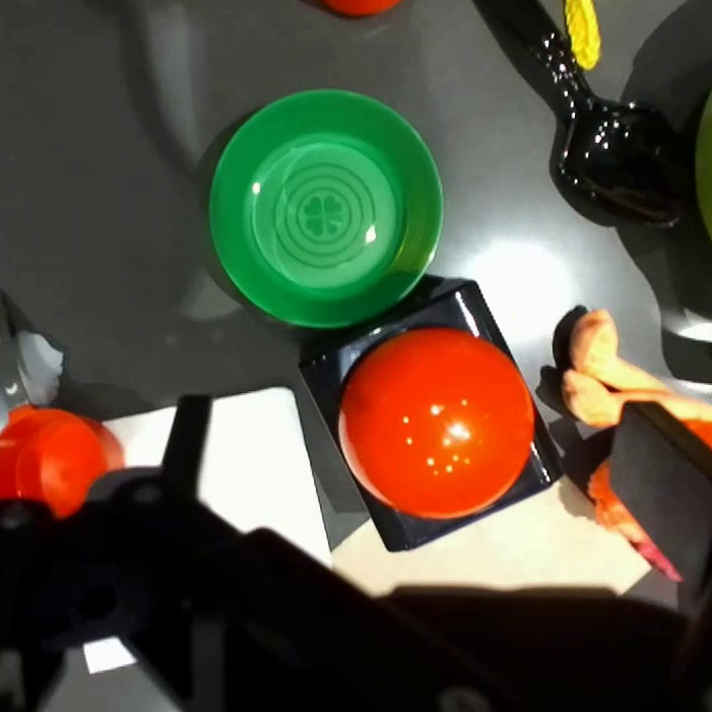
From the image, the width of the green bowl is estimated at 121 millimeters.
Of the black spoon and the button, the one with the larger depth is the black spoon.
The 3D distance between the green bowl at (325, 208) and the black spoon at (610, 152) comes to 154 millimeters.
